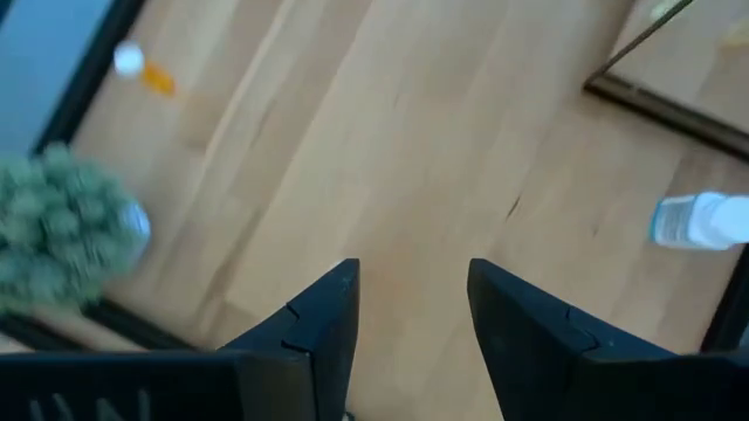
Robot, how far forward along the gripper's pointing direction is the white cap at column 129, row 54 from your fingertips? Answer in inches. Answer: 12.7 inches along the approach axis.
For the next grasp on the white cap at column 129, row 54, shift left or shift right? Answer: Hmm, left.
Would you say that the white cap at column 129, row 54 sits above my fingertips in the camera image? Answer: Yes.
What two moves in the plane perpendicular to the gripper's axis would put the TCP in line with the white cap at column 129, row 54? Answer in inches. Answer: To line the gripper up with the white cap at column 129, row 54 in its own frame, it should move 10.6 inches left and 3.1 inches up.
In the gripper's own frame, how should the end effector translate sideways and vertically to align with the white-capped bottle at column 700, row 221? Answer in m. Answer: The gripper should go 0.267 metres right and 0.061 metres down.
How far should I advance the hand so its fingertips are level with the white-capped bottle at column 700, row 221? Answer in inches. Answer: 8.1 inches along the approach axis.
